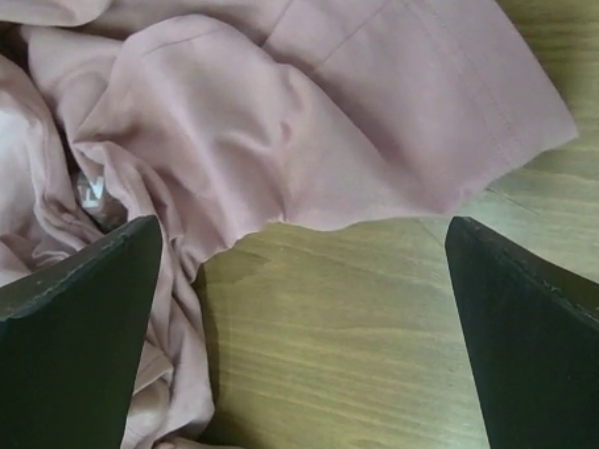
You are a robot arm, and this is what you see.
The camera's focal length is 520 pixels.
> Who is nearer to the camera, the spot at pixel [25, 301] or the spot at pixel [372, 378]?
(a) the spot at pixel [25, 301]
(b) the spot at pixel [372, 378]
(a) the spot at pixel [25, 301]
> how far is the spot at pixel [272, 242] from the spot at pixel [424, 193] in real life
(a) 3.6in
(b) 32.3in
(c) 7.5in
(d) 15.6in
(a) 3.6in
> I'd like the distance from the camera to the spot at pixel [91, 318].
(a) 4.0in
(b) 7.2in
(a) 4.0in
> Is the spot at pixel [424, 193] farther from the camera than the spot at pixel [272, 242]?
(a) No
(b) Yes
(a) No
> Distance from the spot at pixel [25, 301] to the spot at pixel [24, 256]?
(a) 10.5in
(b) 71.0in
(c) 37.6in
(d) 19.9in
(a) 10.5in
